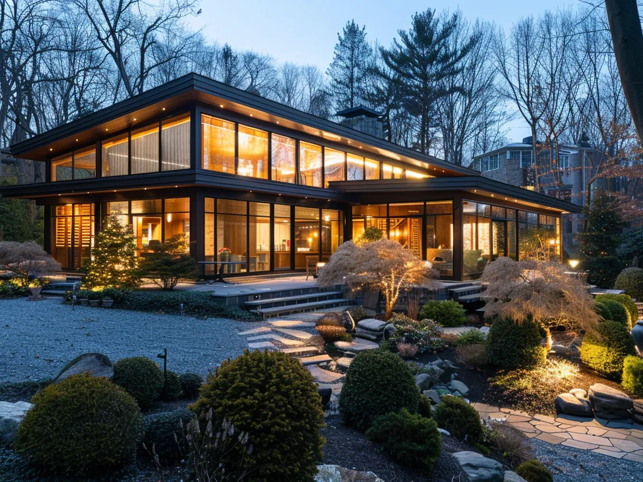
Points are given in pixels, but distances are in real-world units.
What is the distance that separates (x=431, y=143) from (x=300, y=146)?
47.5 ft

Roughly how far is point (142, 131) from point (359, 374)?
1256 centimetres

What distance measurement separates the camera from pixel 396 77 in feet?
89.9

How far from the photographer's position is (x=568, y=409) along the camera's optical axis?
259 inches

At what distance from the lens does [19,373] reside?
17.5 feet

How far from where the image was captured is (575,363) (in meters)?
8.12

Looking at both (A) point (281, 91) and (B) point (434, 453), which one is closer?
(B) point (434, 453)

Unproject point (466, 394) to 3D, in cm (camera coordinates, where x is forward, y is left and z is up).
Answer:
(685, -210, -222)

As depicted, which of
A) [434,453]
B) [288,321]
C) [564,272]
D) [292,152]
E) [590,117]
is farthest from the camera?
[590,117]

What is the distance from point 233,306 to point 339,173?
370 inches

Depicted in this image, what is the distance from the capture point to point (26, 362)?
581cm

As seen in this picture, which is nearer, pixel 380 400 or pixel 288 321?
pixel 380 400

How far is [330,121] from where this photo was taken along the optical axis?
15861mm

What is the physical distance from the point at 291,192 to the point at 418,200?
4186mm

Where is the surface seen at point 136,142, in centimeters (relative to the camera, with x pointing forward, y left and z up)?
(1470, 583, 312)

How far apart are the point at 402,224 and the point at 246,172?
5559mm

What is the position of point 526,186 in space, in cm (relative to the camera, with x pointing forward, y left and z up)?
(2878, -1245, 332)

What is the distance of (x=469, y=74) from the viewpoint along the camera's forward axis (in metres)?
26.7

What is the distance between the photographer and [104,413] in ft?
9.61

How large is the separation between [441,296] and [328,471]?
10027 millimetres

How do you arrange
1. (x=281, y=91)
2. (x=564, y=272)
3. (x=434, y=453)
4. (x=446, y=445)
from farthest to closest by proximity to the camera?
(x=281, y=91) > (x=564, y=272) > (x=446, y=445) > (x=434, y=453)

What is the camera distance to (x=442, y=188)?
14187 millimetres
